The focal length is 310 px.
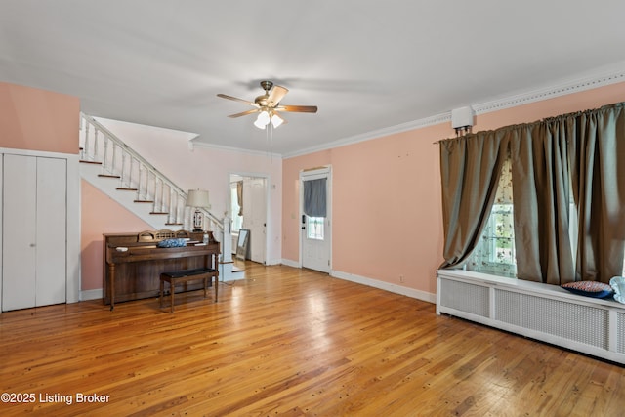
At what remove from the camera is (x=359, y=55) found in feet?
9.01

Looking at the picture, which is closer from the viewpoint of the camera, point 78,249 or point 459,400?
point 459,400

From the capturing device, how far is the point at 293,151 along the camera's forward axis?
274 inches

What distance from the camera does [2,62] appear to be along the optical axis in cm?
299

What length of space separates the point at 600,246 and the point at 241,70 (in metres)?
3.88

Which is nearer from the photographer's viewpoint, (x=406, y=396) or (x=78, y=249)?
(x=406, y=396)

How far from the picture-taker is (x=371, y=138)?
17.6ft

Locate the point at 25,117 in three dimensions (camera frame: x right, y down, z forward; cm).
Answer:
(-348, -110, 373)

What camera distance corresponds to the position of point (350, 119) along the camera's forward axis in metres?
4.62

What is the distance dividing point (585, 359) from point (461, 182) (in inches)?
85.7

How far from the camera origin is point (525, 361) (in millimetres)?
2732

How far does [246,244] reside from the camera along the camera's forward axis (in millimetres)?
7816

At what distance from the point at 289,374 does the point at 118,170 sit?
4218 millimetres

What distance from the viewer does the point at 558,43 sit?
2.55 metres

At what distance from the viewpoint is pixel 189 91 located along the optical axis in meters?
3.58

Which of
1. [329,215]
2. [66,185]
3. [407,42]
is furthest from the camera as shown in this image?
[329,215]

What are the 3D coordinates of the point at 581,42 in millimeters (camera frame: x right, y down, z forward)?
(2213, -1366, 2529)

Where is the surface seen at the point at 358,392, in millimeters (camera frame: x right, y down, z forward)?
(340, 1345, 2252)

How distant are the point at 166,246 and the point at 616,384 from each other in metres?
4.88

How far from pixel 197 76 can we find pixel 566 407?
4153 millimetres

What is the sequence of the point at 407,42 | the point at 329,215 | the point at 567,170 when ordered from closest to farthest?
the point at 407,42, the point at 567,170, the point at 329,215

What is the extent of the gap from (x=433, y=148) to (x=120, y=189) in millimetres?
4609

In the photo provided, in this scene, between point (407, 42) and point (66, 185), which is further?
point (66, 185)
